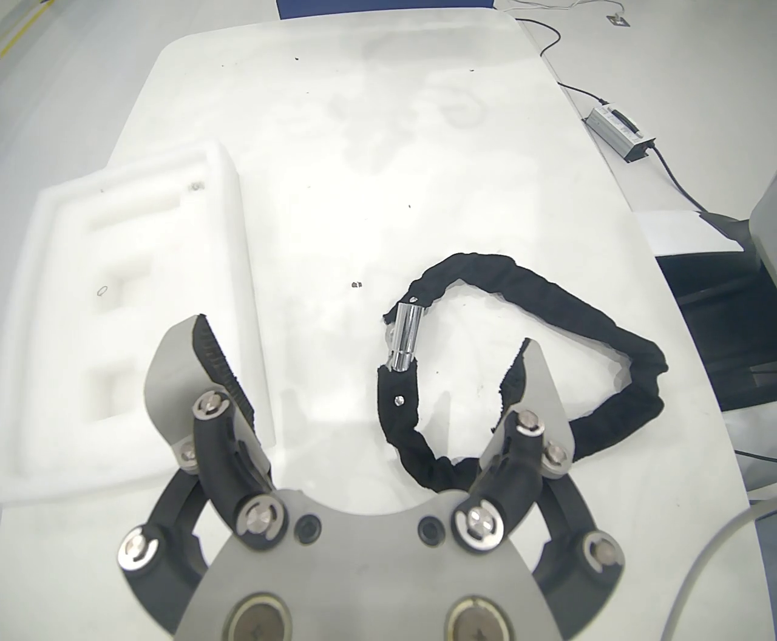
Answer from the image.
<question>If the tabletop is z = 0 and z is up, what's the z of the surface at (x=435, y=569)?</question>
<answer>166 mm</answer>
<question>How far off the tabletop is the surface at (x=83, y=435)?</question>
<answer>28 mm</answer>
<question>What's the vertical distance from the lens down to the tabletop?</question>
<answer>234 mm</answer>
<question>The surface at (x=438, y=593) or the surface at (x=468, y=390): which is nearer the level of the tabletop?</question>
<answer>the surface at (x=468, y=390)</answer>
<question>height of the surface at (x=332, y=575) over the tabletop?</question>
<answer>167 mm</answer>
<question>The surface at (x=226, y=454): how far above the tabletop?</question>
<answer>155 mm</answer>
